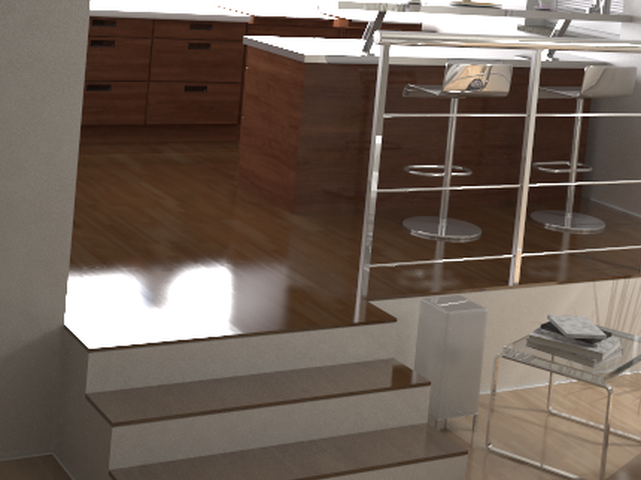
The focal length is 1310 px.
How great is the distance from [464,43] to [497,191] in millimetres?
2014

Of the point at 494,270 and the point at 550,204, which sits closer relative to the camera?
the point at 494,270

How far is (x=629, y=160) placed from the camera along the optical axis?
7.14m

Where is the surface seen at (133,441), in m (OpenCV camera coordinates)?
(-0.59, 0.62, 4.31)

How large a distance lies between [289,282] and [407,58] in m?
1.71

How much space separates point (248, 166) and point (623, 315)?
2077 mm

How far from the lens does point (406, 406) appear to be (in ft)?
15.8

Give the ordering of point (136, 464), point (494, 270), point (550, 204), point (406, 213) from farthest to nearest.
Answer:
point (550, 204) → point (406, 213) → point (494, 270) → point (136, 464)

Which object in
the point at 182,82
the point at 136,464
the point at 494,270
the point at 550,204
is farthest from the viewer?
the point at 182,82

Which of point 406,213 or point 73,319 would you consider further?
point 406,213

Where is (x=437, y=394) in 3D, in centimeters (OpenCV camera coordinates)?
(44, 57, 515)

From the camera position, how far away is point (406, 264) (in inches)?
210

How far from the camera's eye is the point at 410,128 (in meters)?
6.70

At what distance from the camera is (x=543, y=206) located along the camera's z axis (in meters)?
7.16

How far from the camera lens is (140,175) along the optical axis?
7025 millimetres

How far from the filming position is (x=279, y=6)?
8.47 meters

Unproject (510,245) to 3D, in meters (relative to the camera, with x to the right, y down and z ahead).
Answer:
(0.90, 0.02, 6.26)

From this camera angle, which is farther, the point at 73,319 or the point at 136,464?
the point at 73,319

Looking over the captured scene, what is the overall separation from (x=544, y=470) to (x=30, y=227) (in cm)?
204

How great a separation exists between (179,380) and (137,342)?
8.5 inches

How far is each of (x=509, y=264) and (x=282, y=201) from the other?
125 centimetres

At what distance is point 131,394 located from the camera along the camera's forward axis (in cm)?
450

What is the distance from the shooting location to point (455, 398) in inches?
204
